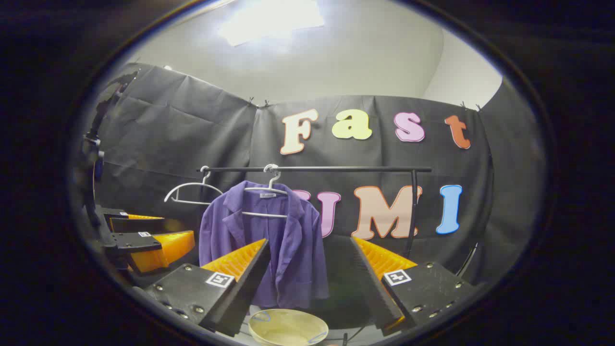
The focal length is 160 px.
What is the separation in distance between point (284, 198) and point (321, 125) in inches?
24.99

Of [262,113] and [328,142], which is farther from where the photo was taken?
[262,113]

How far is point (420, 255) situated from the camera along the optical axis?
1.796 feet

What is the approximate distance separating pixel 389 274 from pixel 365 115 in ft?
3.200

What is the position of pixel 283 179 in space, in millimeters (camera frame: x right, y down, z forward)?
(-150, 14, 917)

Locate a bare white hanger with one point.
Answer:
(190, 191)

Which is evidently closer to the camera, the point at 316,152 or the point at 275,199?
the point at 275,199

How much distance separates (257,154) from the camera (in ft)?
3.294

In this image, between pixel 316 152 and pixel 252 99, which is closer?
pixel 316 152

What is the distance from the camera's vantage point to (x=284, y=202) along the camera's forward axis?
1.725ft

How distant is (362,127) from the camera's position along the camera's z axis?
0.830 metres

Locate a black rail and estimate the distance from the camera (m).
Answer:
[317, 169], 0.483 m

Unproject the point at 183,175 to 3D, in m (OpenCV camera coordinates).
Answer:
(-0.633, -0.010, 0.585)

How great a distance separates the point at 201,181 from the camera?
67.8cm

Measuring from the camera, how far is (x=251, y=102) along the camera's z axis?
1.113 metres

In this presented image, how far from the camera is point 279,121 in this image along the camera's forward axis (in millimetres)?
1065

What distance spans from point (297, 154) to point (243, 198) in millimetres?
547

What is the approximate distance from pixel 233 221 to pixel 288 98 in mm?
1218

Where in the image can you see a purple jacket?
(269, 250)

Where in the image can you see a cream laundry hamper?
(287,327)

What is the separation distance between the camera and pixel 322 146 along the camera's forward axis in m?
0.885
